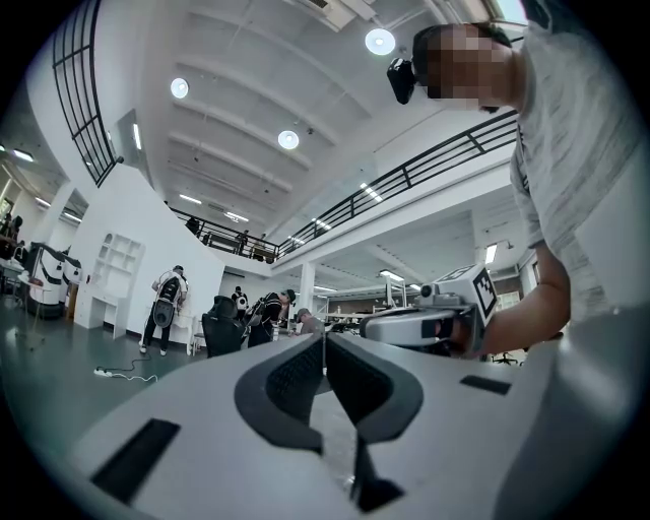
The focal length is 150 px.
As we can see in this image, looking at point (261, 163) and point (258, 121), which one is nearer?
point (258, 121)

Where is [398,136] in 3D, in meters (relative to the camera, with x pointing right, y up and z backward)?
(1.724, 2.838, -2.798)

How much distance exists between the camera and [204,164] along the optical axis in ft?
14.639

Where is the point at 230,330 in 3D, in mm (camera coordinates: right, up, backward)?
(-779, -598, -1080)

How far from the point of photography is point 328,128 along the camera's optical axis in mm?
3830

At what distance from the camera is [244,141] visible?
4039mm

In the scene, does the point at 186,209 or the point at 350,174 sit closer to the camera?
the point at 350,174

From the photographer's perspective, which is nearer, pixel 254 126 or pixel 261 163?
pixel 254 126

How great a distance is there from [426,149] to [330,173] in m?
2.773

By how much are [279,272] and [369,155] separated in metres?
4.319

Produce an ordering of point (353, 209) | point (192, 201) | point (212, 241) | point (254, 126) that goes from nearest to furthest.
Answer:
point (353, 209), point (254, 126), point (212, 241), point (192, 201)

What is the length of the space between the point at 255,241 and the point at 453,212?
19.956 ft

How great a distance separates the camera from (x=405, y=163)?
2366mm

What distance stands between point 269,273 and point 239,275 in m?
1.102

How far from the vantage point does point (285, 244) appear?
557.2 cm

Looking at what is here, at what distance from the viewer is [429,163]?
2054 millimetres

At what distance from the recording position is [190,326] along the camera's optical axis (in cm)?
225.4

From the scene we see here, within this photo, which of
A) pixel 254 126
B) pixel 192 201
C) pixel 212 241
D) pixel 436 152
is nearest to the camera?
pixel 436 152

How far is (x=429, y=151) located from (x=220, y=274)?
501.6 centimetres

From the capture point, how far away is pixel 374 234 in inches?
94.47

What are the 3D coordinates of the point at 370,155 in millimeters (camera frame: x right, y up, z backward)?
(1176, 2642, -3425)

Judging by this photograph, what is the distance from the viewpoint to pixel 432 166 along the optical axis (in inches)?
79.08

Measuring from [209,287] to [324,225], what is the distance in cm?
315.6
